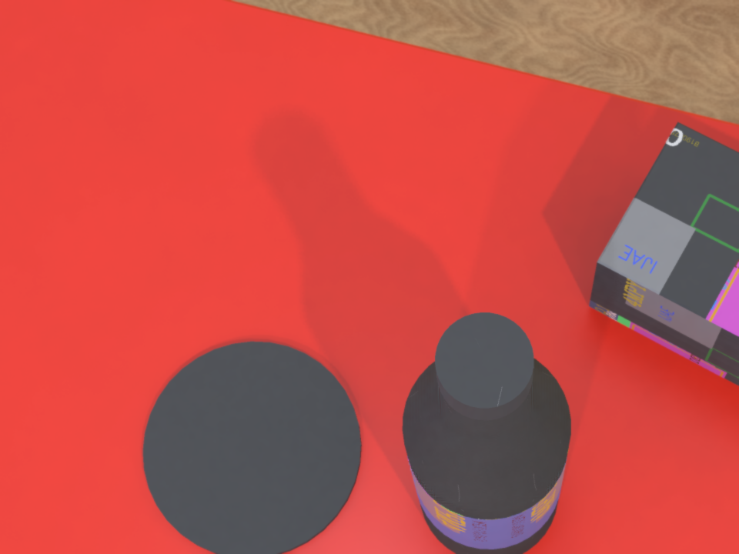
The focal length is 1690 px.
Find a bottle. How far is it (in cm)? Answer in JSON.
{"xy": [486, 438], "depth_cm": 54.7}
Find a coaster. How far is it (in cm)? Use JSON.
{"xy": [252, 449], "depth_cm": 74.0}
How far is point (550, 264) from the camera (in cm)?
76.0
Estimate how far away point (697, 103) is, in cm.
147.4
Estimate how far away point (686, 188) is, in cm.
69.5
